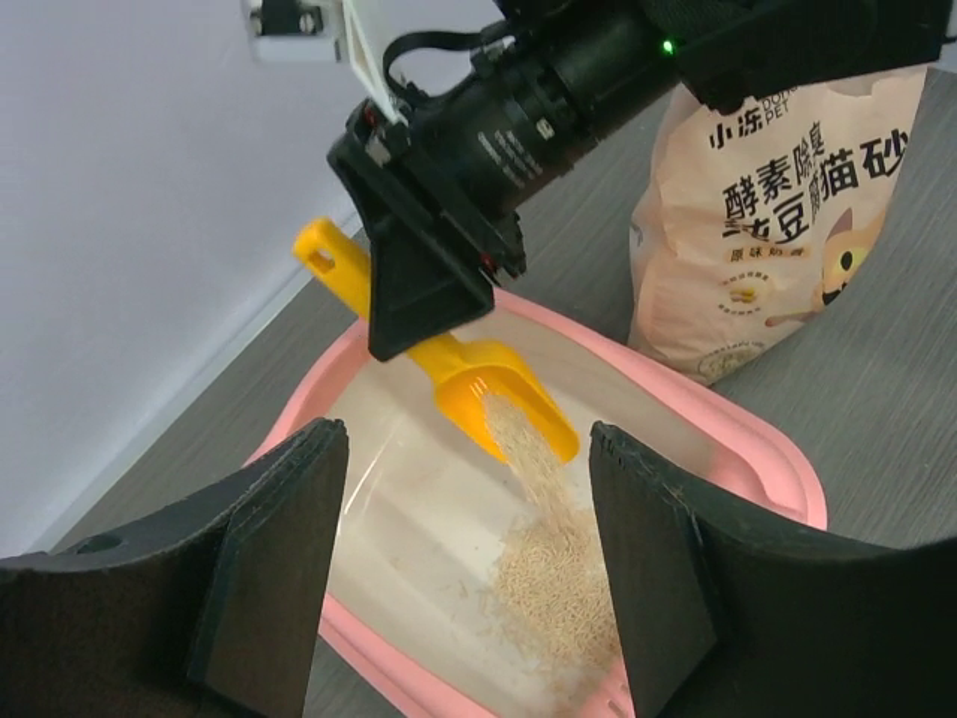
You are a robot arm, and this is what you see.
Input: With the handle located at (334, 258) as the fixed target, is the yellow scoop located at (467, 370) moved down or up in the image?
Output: up
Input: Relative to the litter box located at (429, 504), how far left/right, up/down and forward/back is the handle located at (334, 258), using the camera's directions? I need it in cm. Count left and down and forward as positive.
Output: [3.1, -17.5, -20.8]
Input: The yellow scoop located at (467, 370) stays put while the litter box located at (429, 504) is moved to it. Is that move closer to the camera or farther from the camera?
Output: closer
